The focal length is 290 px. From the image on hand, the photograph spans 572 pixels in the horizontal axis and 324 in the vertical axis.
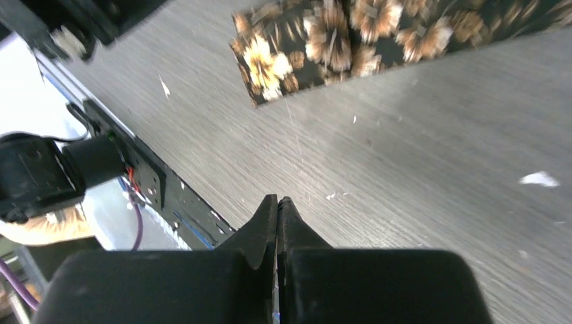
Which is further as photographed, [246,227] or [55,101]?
[55,101]

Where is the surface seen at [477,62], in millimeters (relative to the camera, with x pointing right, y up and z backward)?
(77, 41, -114)

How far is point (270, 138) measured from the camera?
20.9 cm

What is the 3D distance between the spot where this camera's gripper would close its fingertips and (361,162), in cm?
5.5

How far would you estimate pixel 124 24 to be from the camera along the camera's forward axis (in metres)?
0.13

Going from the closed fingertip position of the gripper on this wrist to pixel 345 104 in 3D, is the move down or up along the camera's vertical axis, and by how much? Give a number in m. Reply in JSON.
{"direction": "up", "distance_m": 0.051}

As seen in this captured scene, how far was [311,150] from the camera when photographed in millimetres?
188

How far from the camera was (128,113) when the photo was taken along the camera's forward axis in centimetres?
35.8

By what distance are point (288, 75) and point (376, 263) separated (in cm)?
12.1

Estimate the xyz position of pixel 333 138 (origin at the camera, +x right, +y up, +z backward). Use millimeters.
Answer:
(30, 16, -174)

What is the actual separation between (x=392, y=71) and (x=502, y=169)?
0.208 ft

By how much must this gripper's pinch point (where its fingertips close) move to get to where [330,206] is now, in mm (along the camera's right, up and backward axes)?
(35, -10, -48)

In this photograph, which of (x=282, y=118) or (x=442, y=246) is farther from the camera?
(x=282, y=118)

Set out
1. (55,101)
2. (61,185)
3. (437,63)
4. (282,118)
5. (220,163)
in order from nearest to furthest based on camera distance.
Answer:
(437,63) < (282,118) < (220,163) < (61,185) < (55,101)

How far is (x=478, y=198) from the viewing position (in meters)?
0.13

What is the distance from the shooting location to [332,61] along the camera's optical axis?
0.13 m

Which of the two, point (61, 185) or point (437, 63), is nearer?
point (437, 63)

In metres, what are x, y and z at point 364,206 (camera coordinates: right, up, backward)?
(0.050, -0.025, -0.178)

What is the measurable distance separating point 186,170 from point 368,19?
0.24 meters

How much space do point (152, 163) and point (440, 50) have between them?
32.9cm

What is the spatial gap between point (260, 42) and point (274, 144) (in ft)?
0.27

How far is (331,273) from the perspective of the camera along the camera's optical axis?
0.03 meters

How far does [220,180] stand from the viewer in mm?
276

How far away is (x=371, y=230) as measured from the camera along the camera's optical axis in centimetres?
18.2

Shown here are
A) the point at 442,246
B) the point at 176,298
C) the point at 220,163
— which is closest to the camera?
the point at 176,298

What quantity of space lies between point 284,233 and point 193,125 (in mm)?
205

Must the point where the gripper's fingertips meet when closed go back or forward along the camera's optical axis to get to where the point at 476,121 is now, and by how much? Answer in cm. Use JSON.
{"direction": "back", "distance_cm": 2.7}
